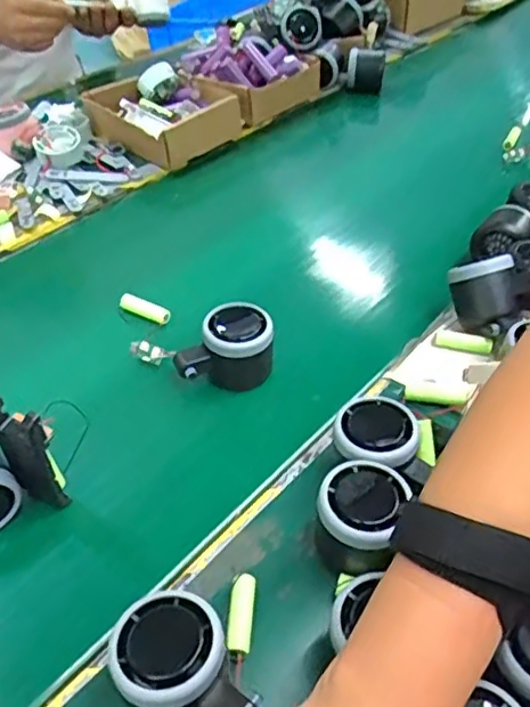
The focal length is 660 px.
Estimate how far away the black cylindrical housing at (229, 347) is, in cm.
56.5
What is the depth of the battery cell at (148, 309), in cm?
62.5
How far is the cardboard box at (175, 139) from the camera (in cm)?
88.2
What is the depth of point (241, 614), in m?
0.39
